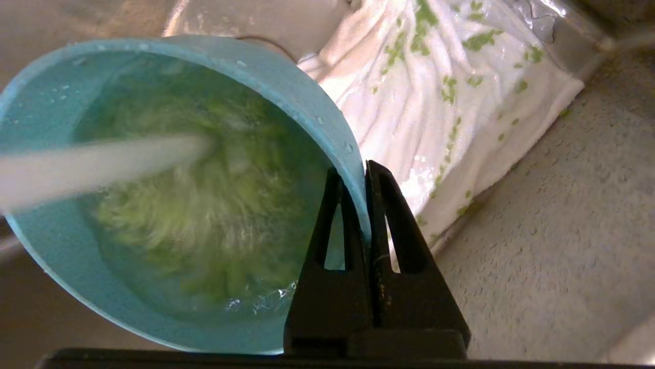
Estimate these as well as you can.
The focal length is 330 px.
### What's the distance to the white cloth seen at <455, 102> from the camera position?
Somewhere near 0.312 m.

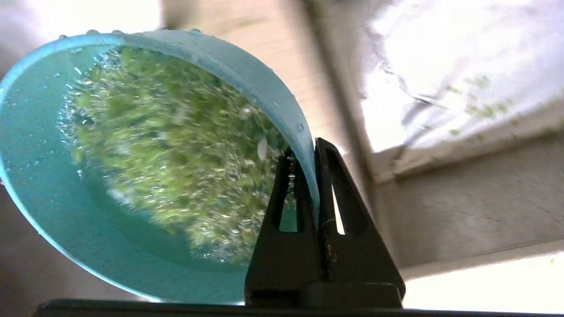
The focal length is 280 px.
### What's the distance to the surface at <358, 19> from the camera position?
Somewhere near 0.375 m.

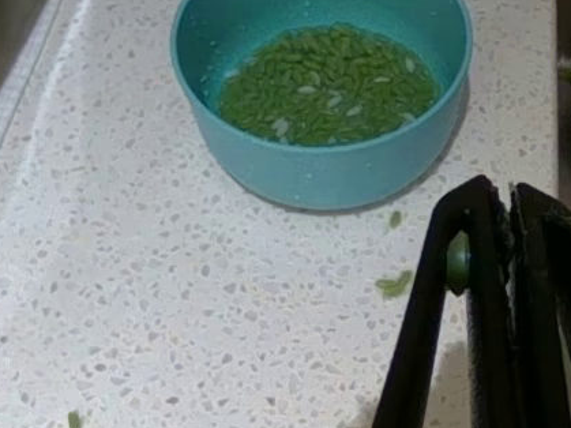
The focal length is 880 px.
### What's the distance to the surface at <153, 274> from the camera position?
Somewhere near 0.320 m.

